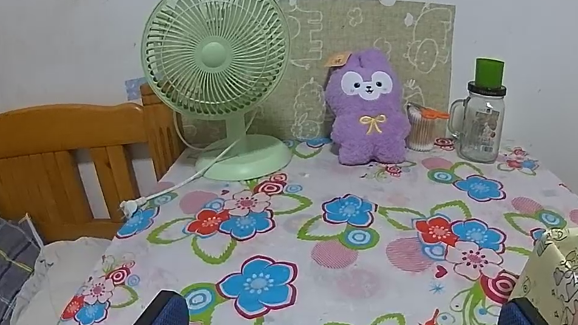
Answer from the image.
1. If the photo were a map with north at the top, would the green desk fan at (217, 38) be north of the purple plush toy at (372, 126)?
yes
2. If the purple plush toy at (372, 126) were packed so it is in the same image column as the green desk fan at (217, 38), would that mean pushing it right?
no
3. Along the image's horizontal, which way should someone push the purple plush toy at (372, 126) to move it toward the green desk fan at (217, 38), right or left?
left
4. Which thirds line could the pale yellow fabric box at (550, 282) reach without crossing the centre of the frame: right or left?
right
5. Would the centre of the photo get closer to the pale yellow fabric box at (550, 282) if the pale yellow fabric box at (550, 282) were nudged slightly leftward?
yes
